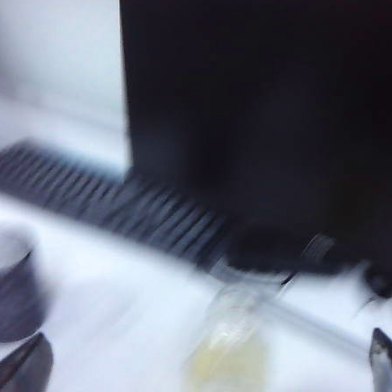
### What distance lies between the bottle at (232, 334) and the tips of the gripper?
~37.0 cm

